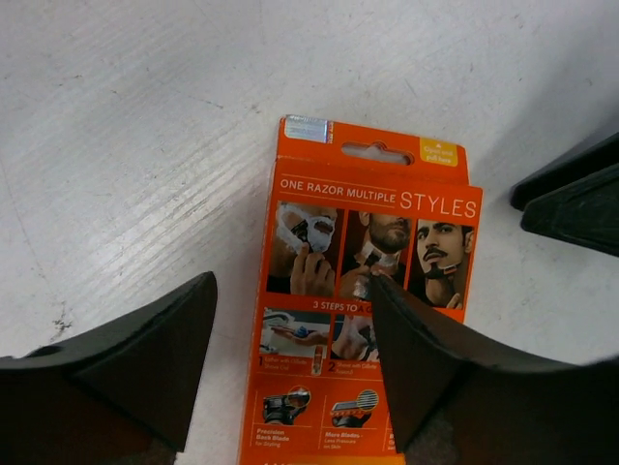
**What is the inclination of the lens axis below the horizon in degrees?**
80 degrees

